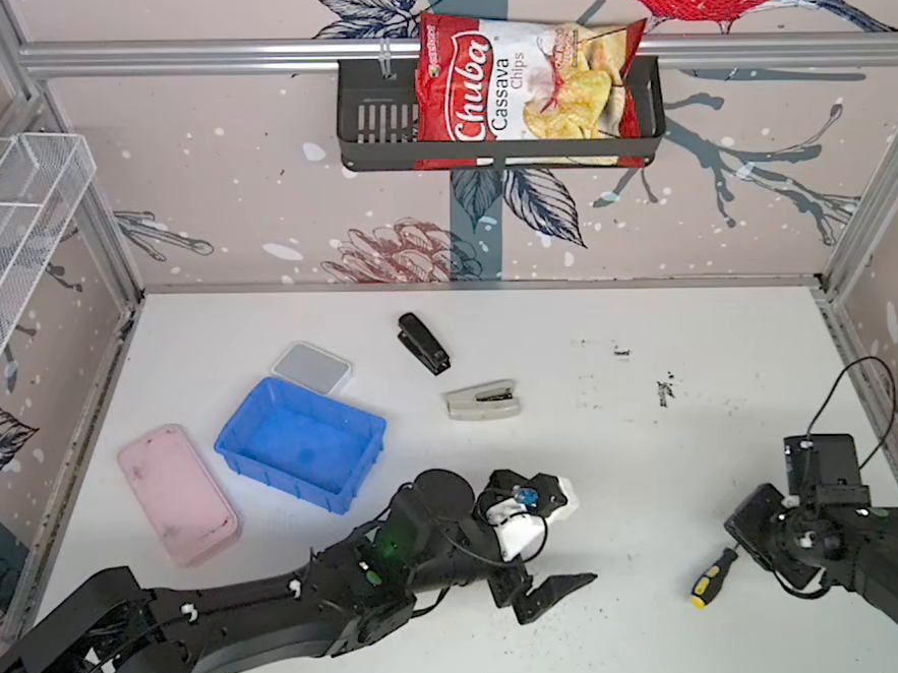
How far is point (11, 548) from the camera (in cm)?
96.2
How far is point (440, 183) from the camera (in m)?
1.14
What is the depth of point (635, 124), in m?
0.91
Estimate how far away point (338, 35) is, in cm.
96.2
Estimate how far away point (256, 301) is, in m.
1.22
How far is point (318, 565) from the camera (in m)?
0.62
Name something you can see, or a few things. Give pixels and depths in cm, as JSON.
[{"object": "grey plastic container", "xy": [310, 365], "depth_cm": 111.2}, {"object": "red cassava chips bag", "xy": [481, 78], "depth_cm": 89.0}, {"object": "black stapler", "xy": [413, 331], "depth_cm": 112.5}, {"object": "beige stapler", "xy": [486, 400], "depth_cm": 105.7}]
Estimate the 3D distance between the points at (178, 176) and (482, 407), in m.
0.57
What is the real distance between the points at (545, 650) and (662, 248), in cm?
67.7
